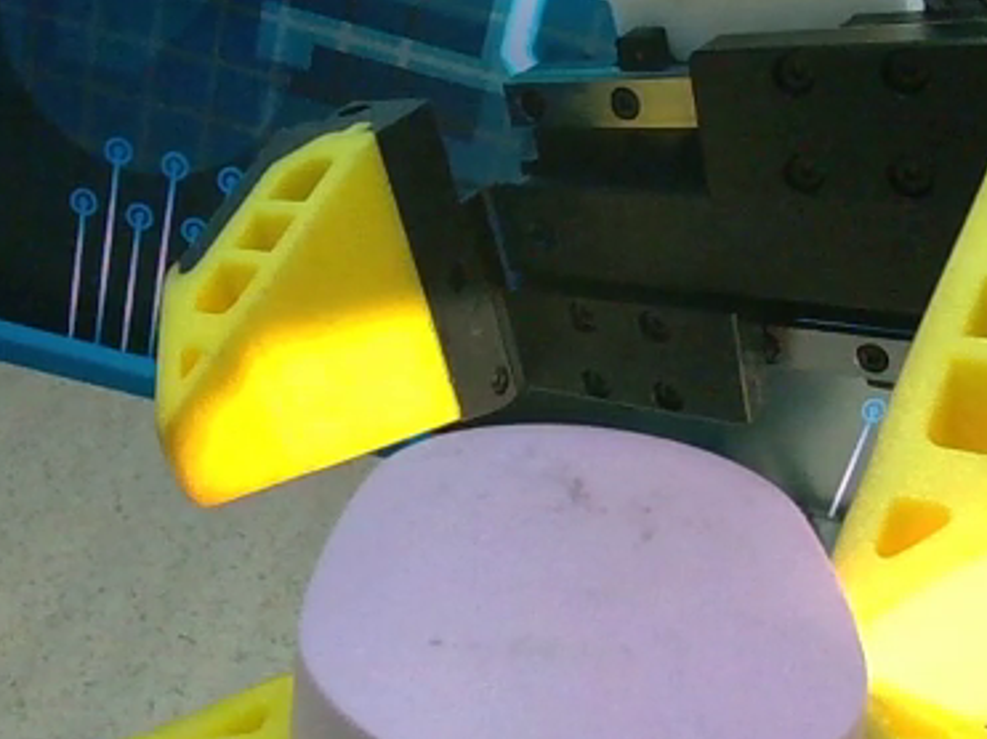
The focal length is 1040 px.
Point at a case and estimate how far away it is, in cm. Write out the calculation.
Pixel: (583, 657)
Edge pixels: (293, 713), (865, 713)
Size in the image = 865 - 293 = 572 px
True size ~ 3.5 cm
Depth = focal length * true size / size in the image = 1040 * 3.5 / 572 = 6.4 cm
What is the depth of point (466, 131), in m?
0.64
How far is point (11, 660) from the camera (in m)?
0.42
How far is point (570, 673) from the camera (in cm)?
6.2
